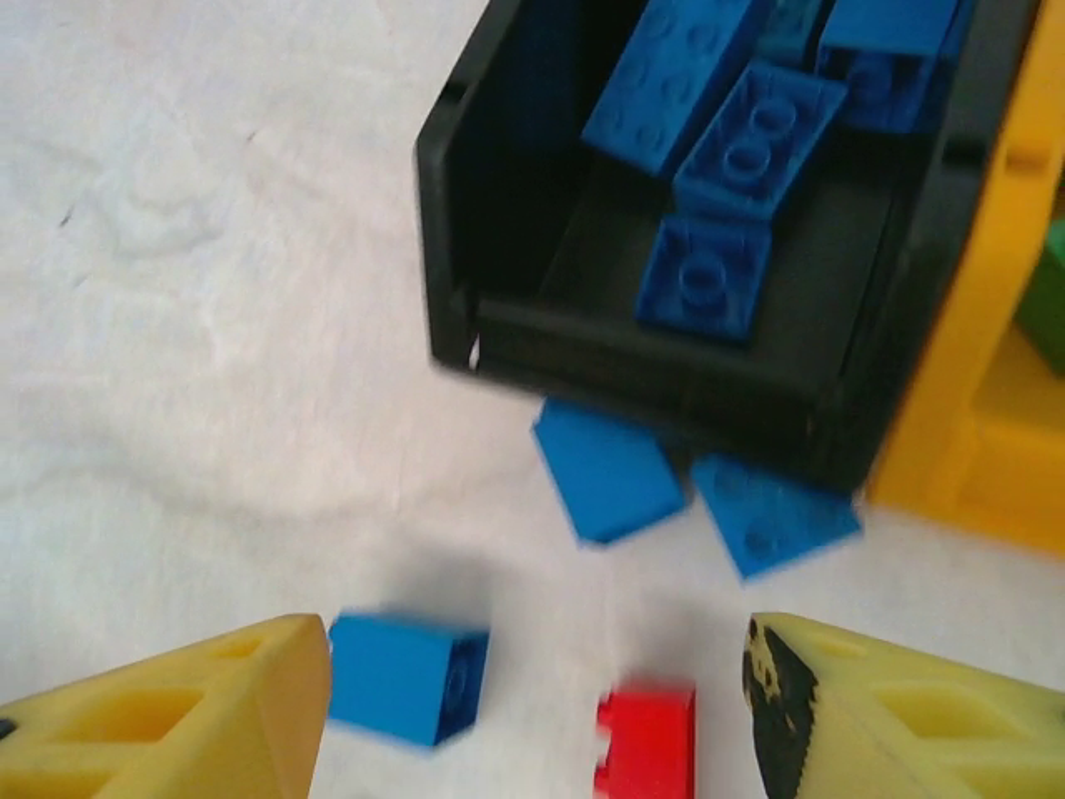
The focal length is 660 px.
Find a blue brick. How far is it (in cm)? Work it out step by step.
Location: (689, 49)
Edge pixels: (628, 45), (723, 94)
Apparent span = √((723 − 628)² + (94 − 45)²) = 107 px
Physical span ≈ 3.4 cm
Depth = focal length × physical span ÷ apparent span = 660 × 3.4 ÷ 107 = 21.0 cm
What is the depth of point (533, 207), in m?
0.203
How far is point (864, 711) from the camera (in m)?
0.063
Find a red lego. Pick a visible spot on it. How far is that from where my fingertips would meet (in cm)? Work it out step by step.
Where the fingertips would meet: pixel (535, 648), depth ≈ 9.3 cm
Red lego: pixel (649, 719), depth ≈ 16.5 cm
Ahead = object depth − fingertip depth = 16.5 − 9.3 = 7.2 cm
Right of the fingertips ≈ 3.0 cm
Down from the fingertips ≈ 4.6 cm
Straight-line distance = √(ahead² + right² + down²) = √(7.2² + 3.0² + 4.6²) = 9.1 cm
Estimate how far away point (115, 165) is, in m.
0.334
